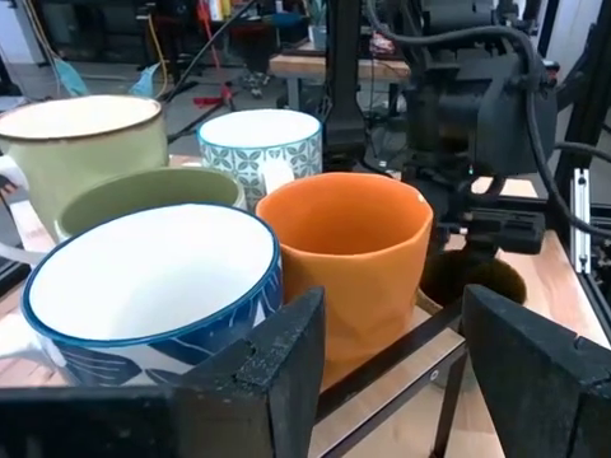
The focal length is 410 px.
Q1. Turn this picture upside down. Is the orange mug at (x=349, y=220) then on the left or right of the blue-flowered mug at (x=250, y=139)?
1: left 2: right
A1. 1

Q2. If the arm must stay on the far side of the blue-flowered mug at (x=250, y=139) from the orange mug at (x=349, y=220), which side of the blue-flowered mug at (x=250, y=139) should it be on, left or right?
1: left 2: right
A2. 1

